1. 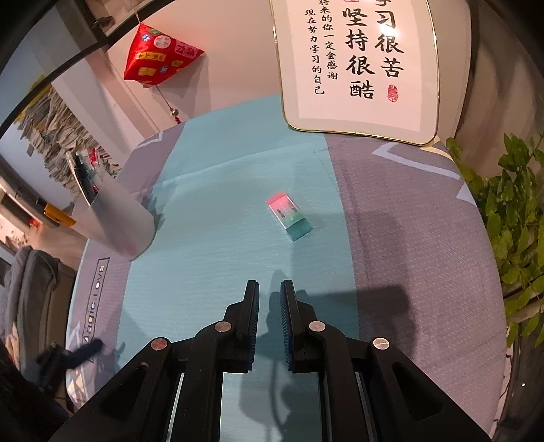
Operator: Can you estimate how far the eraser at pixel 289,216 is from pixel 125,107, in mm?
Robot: Around 692 millimeters.
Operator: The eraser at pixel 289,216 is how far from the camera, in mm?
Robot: Around 180 millimeters.
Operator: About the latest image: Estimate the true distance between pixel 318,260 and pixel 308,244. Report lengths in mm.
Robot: Around 17 millimeters.
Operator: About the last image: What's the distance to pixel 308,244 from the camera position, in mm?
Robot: Around 173 millimeters.
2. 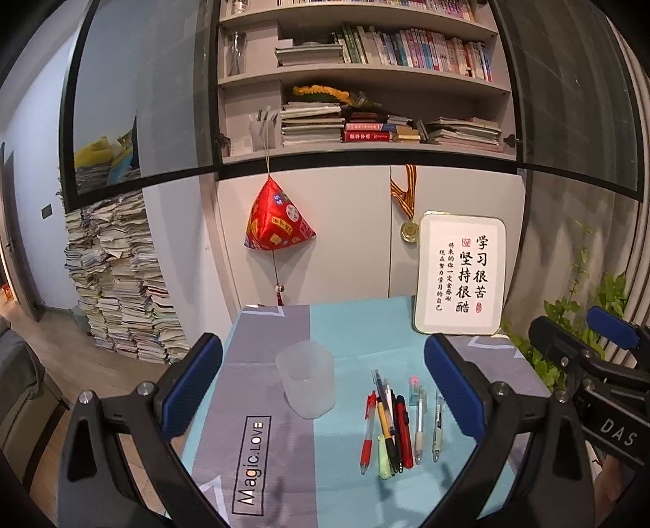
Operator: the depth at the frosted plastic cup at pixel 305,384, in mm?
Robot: Around 278 millimeters.
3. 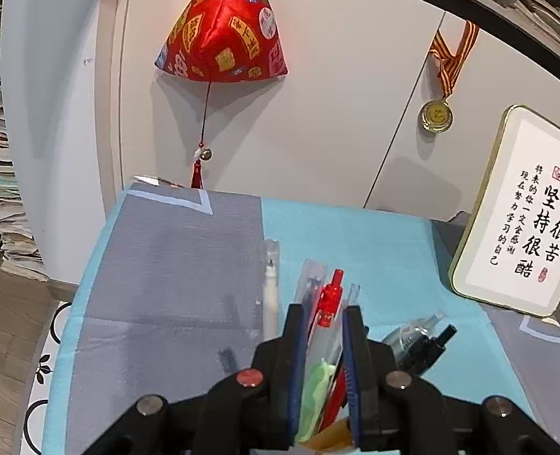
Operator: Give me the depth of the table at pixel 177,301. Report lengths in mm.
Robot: Around 275 millimeters.
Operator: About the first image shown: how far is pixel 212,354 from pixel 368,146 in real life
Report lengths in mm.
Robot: Around 241 millimeters.
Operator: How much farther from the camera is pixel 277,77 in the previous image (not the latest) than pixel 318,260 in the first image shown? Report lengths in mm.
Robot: 447 millimeters.
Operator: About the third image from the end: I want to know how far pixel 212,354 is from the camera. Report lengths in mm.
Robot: Around 63 millimeters.
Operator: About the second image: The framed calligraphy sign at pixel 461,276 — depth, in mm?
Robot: Around 445 millimeters.
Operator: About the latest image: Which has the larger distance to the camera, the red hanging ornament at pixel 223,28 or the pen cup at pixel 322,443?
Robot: The red hanging ornament.
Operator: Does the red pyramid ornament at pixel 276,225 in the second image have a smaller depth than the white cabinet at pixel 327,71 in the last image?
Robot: No.
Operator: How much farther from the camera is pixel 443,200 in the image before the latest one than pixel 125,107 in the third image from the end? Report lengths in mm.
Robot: 231 millimeters.
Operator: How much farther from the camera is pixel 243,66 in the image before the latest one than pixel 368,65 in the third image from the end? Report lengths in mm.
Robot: 446 millimeters.
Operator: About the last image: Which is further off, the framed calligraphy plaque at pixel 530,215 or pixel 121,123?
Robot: Pixel 121,123.
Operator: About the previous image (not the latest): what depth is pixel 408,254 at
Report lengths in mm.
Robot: Around 775 millimeters.
